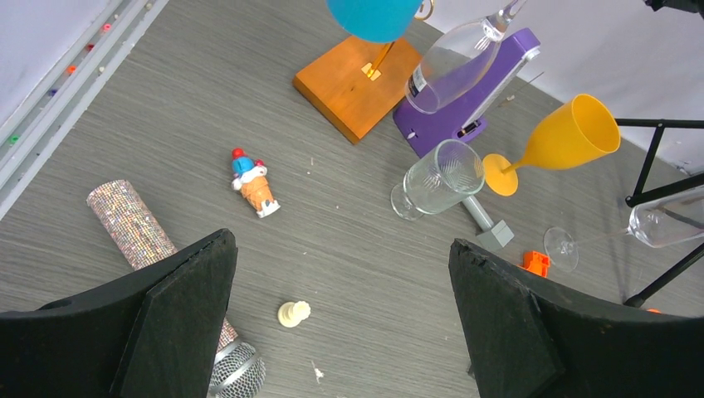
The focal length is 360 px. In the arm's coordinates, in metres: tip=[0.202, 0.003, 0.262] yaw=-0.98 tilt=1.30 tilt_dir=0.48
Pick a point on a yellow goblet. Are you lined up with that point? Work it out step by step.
Yellow goblet: at (575, 136)
Where the gripper would land if lowered vertically: (253, 310)
Offset right in the image: about 0.335 m
Offset up in the image: about 0.198 m
Image right, in the arm's axes = (cos(yaw), sin(yaw)) = (cos(-0.98), sin(-0.98)) = (0.557, -0.830)
Image up, in the arm's axes = (-sin(yaw), cos(yaw)) = (0.830, 0.557)
Move = offset right * image right + offset up * image up = 0.335 * (0.557, -0.830) + 0.198 * (0.830, 0.557) = (0.351, -0.168) m
Target = tip + move = (0.202, 0.003) + (0.351, -0.168) = (0.553, -0.165) m
Distance to move = sqrt(0.351^2 + (-0.168)^2) = 0.389 m
Lined up (within 0.02 m)? 0.389 >= 0.02, so no
